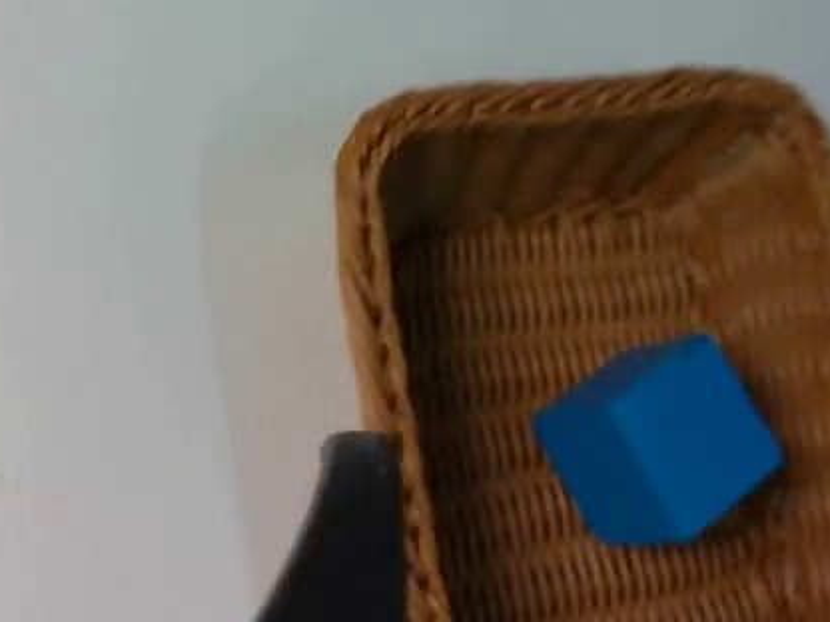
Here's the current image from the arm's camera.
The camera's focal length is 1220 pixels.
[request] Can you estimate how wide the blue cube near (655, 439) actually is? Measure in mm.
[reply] 71
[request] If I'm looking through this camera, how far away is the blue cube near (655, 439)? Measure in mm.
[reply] 398
